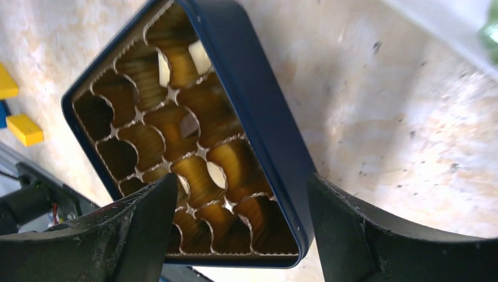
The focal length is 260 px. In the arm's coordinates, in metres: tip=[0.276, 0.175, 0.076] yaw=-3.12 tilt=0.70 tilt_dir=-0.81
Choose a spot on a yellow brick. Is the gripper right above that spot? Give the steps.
Yellow brick: pixel (21, 126)
Going straight down, the gripper lands at: (282, 143)
Error right in the image: about -0.437 m
Error up in the image: about -0.052 m, after correcting for the viewing angle (in raw pixels, the point is above the landing spot)
Image right, in the arm's axes = (cos(yaw), sin(yaw)) = (cos(-3.12), sin(-3.12)) = (-1.000, -0.022)
Image up, in the arm's axes = (-sin(yaw), cos(yaw)) = (0.022, -1.000)
Move = error right * image right + error up * image up = -0.437 * (-1.000, -0.022) + (-0.052) * (0.022, -1.000) = (0.436, 0.062) m
New position = tip + move = (0.276, 0.175) + (0.436, 0.062) = (0.712, 0.237) m
Distance to move = sqrt(0.436^2 + 0.062^2) = 0.440 m
Lined up (within 0.02 m)? 0.440 >= 0.02, so no
